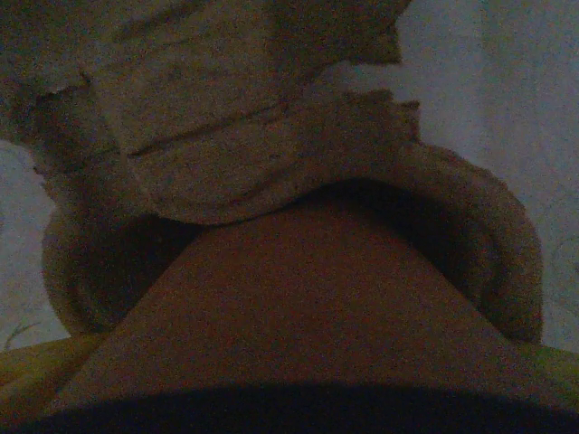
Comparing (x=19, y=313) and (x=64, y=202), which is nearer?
(x=64, y=202)

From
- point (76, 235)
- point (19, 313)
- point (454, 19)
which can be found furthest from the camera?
point (19, 313)

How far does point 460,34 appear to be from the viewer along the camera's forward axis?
79mm

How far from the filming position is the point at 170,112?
0.087m

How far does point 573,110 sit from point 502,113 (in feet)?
0.052

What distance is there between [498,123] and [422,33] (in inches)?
1.17

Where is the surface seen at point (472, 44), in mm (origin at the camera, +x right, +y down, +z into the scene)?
(42, -39, 80)

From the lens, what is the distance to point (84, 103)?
0.090 meters

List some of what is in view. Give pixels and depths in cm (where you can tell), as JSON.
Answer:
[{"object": "moulded-pulp carrier", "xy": [226, 117]}, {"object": "takeout coffee", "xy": [298, 298], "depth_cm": 6.0}]

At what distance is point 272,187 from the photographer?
92mm

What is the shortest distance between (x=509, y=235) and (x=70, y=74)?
0.113m

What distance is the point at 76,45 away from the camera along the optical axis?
86 millimetres

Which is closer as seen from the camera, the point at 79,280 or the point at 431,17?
the point at 431,17

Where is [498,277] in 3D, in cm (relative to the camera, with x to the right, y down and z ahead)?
(5.2, 1.5, 8.6)

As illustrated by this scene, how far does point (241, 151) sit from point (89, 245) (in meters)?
0.052

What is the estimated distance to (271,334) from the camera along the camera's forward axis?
0.176 ft

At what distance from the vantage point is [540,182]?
0.095 m

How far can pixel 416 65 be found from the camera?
0.272ft
